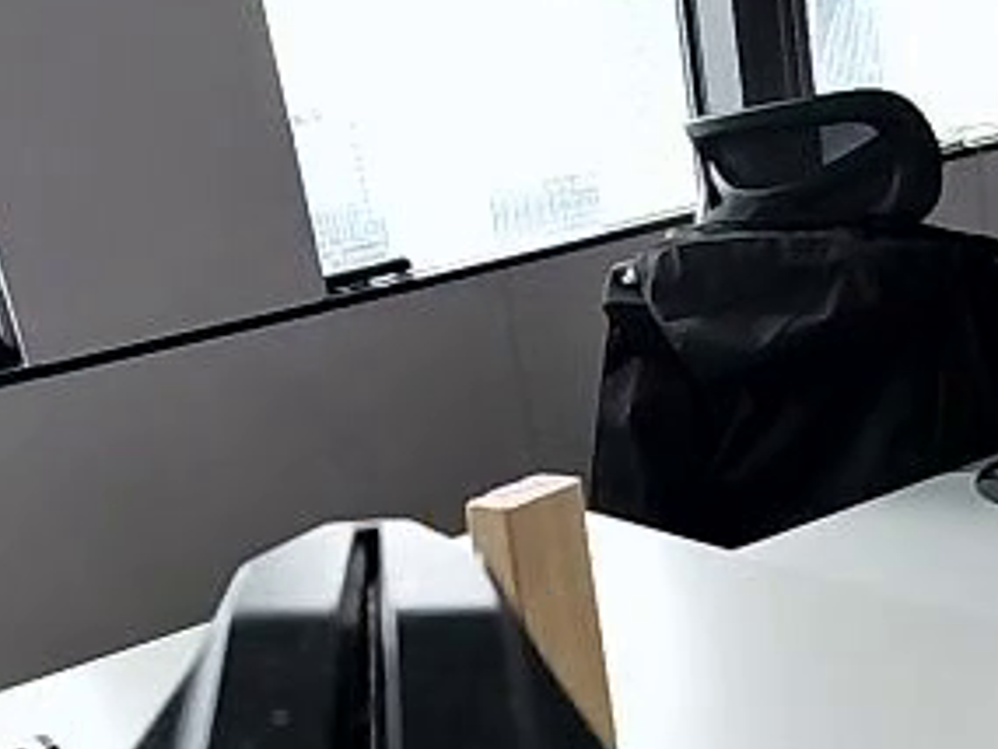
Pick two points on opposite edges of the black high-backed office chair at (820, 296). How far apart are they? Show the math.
Actual size ≈ 44.3 cm
Endpoints: (601, 376), (990, 236)
Size in the image = √((990 − 601)² + (376 − 236)²) = 413 px
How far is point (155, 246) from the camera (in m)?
1.48
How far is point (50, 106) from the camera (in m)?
1.41
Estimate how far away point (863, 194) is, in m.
1.04
